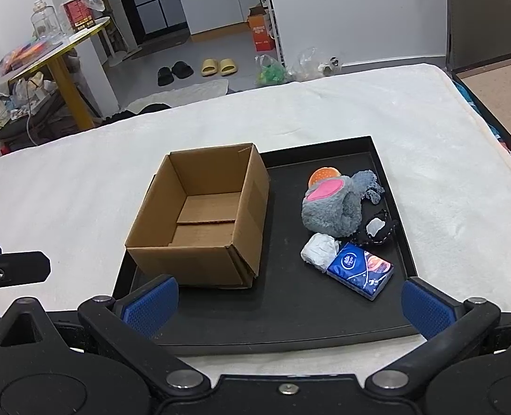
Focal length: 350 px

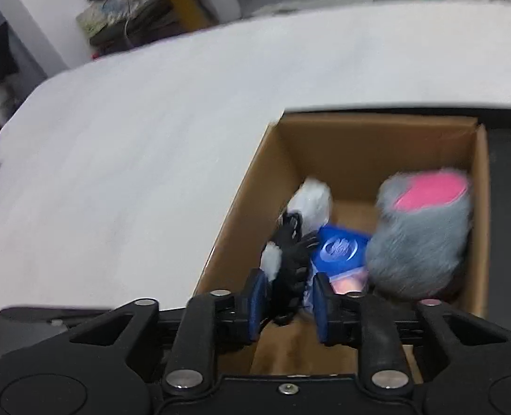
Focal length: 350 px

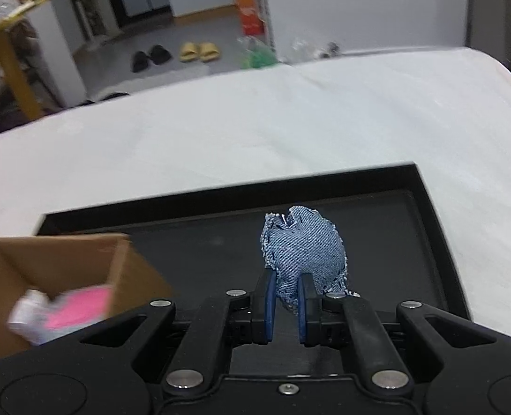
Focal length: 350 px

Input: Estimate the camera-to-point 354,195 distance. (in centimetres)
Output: 32.4 centimeters
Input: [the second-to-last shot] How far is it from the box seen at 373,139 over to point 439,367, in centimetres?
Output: 20.1 centimeters
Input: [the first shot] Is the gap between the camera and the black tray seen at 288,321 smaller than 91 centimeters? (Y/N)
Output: Y
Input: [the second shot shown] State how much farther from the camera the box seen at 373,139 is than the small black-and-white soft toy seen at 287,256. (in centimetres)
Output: 10.8 centimeters
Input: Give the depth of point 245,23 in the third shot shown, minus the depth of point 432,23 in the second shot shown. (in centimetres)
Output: 148.4 centimeters
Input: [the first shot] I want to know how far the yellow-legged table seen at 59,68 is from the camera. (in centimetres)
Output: 124.5 centimeters
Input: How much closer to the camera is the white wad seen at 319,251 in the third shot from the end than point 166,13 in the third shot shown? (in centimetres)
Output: 234.6 centimeters
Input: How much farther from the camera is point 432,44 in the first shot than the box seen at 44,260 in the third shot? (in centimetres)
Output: 135.8 centimeters
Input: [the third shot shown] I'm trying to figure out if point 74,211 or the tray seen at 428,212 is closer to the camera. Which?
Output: the tray seen at 428,212
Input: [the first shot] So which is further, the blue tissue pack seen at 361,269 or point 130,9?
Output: point 130,9
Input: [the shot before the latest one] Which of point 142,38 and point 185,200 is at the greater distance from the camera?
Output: point 142,38
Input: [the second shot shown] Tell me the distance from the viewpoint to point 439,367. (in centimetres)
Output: 6.3 centimeters
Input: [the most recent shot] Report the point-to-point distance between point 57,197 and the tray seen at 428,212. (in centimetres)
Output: 47.9 centimeters
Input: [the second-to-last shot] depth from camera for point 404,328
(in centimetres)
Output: 8.1 centimeters
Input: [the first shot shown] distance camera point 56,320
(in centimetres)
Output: 8.3 centimeters
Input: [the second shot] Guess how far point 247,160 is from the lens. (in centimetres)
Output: 41.9 centimeters
